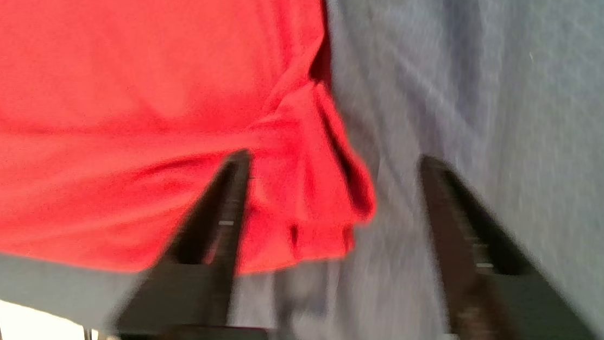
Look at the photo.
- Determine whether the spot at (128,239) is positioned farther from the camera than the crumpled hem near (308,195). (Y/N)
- Y
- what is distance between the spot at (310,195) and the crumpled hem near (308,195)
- 0.2 cm
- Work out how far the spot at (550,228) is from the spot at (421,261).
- 6.6 cm
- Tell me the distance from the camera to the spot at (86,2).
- 20.7 cm
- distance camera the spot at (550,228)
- 17.2 cm
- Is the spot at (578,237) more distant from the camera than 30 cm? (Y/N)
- N
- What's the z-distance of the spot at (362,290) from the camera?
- 19.2 cm
